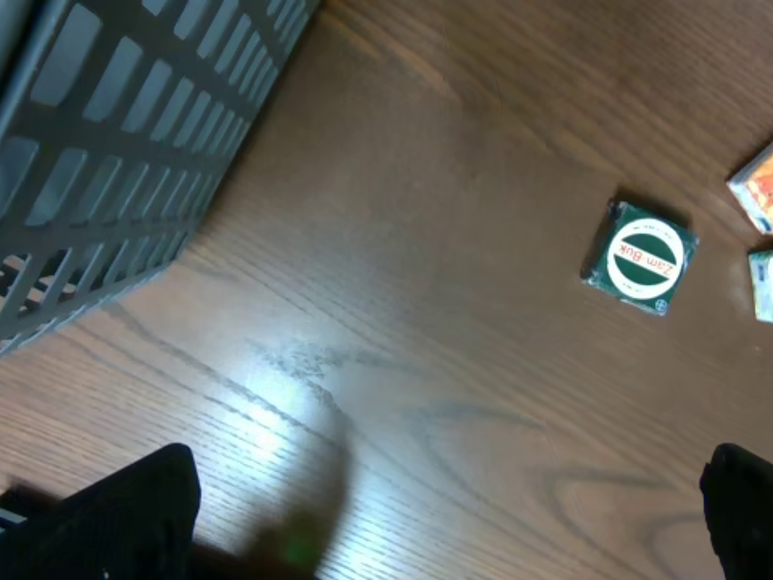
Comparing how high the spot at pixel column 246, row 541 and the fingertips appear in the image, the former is lower.
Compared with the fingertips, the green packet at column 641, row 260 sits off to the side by 13.5 centimeters to the right.
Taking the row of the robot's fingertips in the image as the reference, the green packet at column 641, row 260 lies above it.
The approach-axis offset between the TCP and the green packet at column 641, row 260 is 26.5 centimeters.
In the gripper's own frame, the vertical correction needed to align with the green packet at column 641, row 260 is 6.8 centimeters down.
